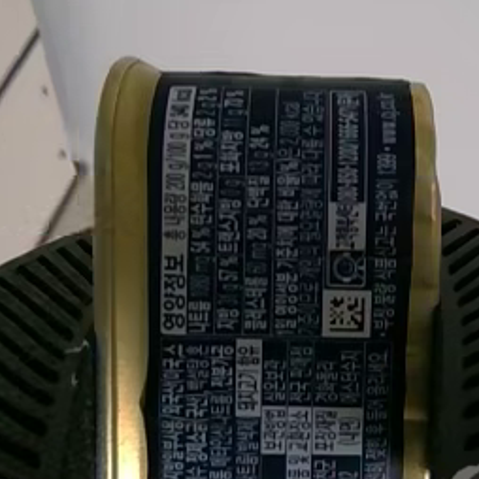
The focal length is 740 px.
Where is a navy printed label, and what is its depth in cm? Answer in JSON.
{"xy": [280, 178], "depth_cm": 9.9}
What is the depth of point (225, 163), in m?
0.10
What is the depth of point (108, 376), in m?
0.10
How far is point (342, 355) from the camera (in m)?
0.10
